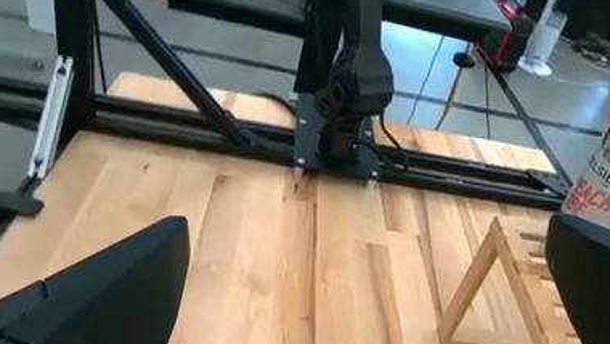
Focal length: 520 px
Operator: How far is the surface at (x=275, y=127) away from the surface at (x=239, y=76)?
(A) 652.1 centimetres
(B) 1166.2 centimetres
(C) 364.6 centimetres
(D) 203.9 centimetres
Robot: (D) 203.9 centimetres
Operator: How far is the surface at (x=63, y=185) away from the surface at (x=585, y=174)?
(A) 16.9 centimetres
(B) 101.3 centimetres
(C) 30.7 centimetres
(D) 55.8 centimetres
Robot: (D) 55.8 centimetres
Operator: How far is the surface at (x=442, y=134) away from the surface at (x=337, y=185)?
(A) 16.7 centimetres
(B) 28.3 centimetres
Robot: (B) 28.3 centimetres
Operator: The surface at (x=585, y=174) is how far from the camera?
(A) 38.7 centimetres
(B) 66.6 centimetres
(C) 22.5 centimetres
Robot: (A) 38.7 centimetres
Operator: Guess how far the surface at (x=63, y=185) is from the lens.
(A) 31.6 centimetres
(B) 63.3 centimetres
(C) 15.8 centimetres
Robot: (B) 63.3 centimetres
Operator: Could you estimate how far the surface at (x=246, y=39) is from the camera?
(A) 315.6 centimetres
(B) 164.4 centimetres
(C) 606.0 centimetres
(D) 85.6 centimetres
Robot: (A) 315.6 centimetres
